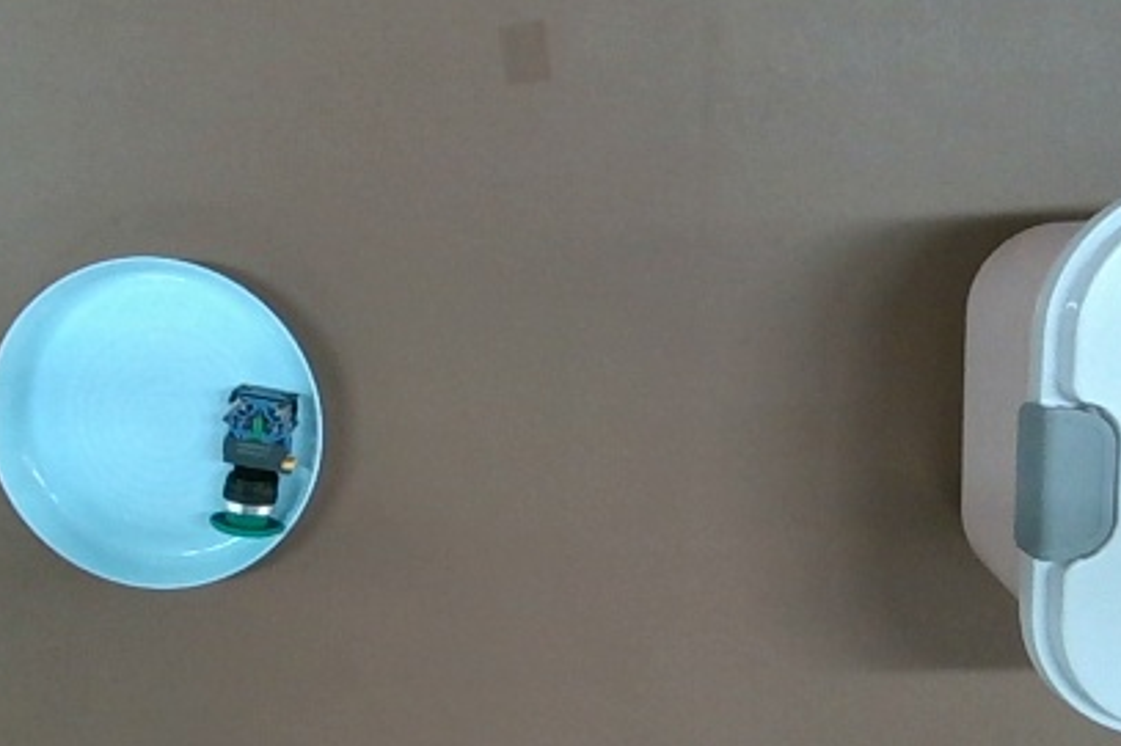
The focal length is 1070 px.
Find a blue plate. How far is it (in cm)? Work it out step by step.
Location: (117, 370)
Edges: (154, 260), (154, 587)
Size in the image = 587 - 260 = 327 px
True size ≈ 18.2 cm
Depth = focal length * true size / size in the image = 1070 * 18.2 / 327 = 59.6 cm
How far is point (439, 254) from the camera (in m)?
0.574
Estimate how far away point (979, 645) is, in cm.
60.3
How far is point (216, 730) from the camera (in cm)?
62.7
